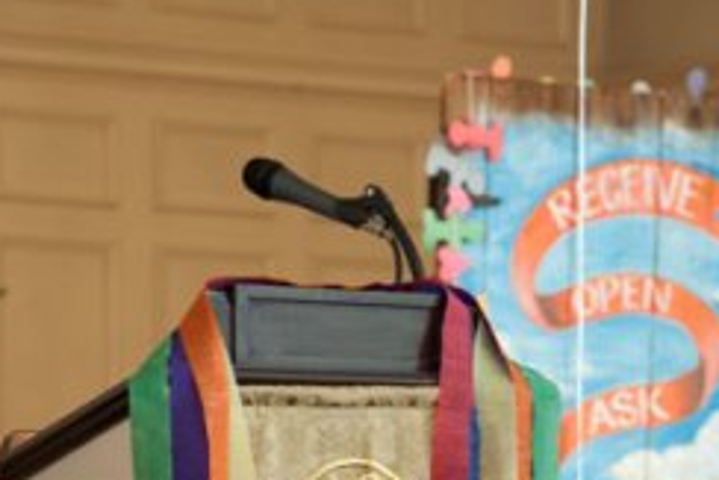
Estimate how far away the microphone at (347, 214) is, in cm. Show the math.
Opposite edges: (243, 165), (424, 272)
True span across the view ≈ 22.7 cm
Apparent span = √((424 − 243)² + (272 − 165)²) = 210 px
Focal length ≈ 3210 px
Depth = focal length × true span ÷ apparent span = 3210 × 22.7 ÷ 210 = 347.0 cm
